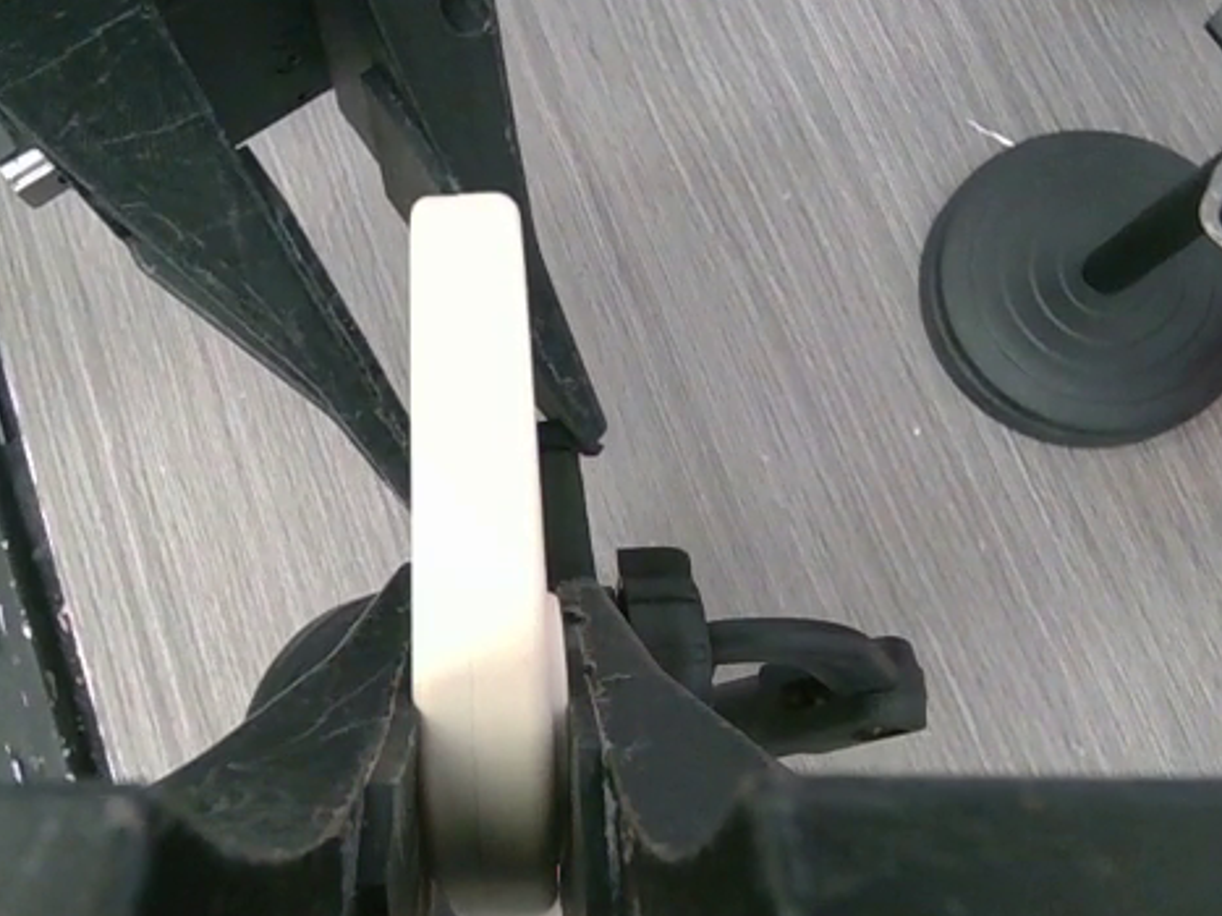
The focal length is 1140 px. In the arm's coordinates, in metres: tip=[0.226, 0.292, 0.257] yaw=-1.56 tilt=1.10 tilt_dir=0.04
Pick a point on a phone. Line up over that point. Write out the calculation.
Phone: pixel (482, 490)
Where the gripper would land: (501, 594)
Error right in the image: about 0.002 m
Error up in the image: about 0.006 m
Image right, in the arm's axes = (cos(yaw), sin(yaw)) = (cos(-1.56), sin(-1.56)) = (0.011, -1.000)
Image up, in the arm's axes = (-sin(yaw), cos(yaw)) = (1.000, 0.011)
Move = error right * image right + error up * image up = 0.002 * (0.011, -1.000) + 0.006 * (1.000, 0.011) = (0.006, -0.002) m
New position = tip + move = (0.226, 0.292) + (0.006, -0.002) = (0.232, 0.290) m
Length of the move = sqrt(0.006^2 + (-0.002)^2) = 0.006 m
Lined up before the move (within 0.02 m)? 0.006 < 0.02, so yes
